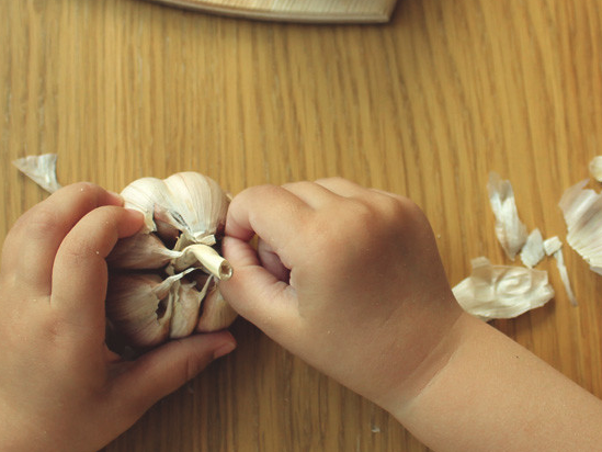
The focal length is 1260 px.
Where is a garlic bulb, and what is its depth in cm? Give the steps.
Location: (168, 263)
Edges: (147, 348), (192, 171)
Span in pixels = sqrt((192 - 147)^2 + (348 - 171)^2) = 183 px
Real span: about 5.5 cm
Depth = focal length * real span / span in pixels = 1260 * 5.5 / 183 = 37.9 cm
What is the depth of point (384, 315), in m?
0.371
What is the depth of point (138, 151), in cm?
41.4
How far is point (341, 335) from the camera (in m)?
0.371
